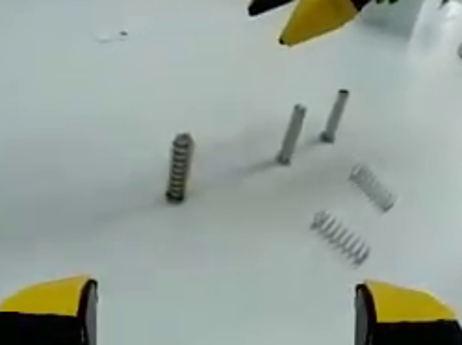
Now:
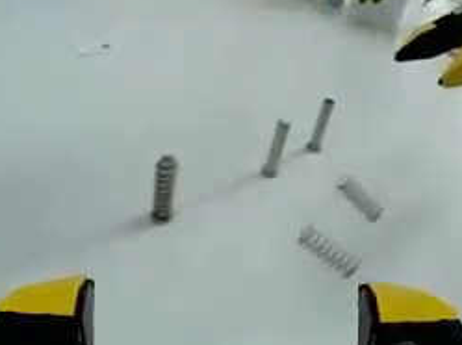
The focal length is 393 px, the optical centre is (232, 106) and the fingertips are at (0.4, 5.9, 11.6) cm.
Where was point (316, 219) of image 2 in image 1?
[329, 206]
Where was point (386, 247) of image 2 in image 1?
[397, 237]
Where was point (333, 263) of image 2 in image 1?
[344, 250]
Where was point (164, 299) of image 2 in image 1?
[174, 280]
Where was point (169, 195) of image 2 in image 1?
[184, 175]
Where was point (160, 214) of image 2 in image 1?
[174, 194]
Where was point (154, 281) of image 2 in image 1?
[165, 261]
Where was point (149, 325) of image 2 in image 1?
[157, 306]
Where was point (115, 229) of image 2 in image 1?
[128, 207]
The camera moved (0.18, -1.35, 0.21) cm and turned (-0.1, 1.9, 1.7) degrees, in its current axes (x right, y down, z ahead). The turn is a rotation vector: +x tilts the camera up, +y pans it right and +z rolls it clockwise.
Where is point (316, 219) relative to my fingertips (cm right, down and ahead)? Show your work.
In image 1: (329, 206)
Lens distortion: small
Without the rotation = (329, 206) rotated by (0.1, -1.9, -1.7) degrees = (318, 202)
Parallax in y = 202 − 219 = -17 px
Pixels from centre = 202 − 106 = 96 px
Depth = (focal length × move down − pixels from centre × move ahead) / parallax = (393 × (-1.35) − 96 × 0.21) / (-17) = (-530.55 − 20.16) / (-17) = -550.71 / (-17) = 32.4 cm
Right of the camera ≈ 7.2 cm
Down from the camera ≈ 9.8 cm
Offset = (right, down, depth) − fingertips = (7.2, 9.8, 32.4) − (0.4, 5.9, 11.6) = (6.8, 3.9, 20.8) cm
Between the fingers? no
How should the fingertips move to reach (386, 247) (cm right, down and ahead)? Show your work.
In image 1: (397, 237)
Lens distortion: too large to triangulate
Depth by eye ≈ 29.9 cm
Right of the camera ≈ 13.0 cm
Down from the camera ≈ 12.0 cm
Offset = (right, down, depth) − fingertips = (13.0, 12.0, 29.9) − (0.4, 5.9, 11.6) = (12.6, 6.1, 18.3) cm
Between the fingers? no
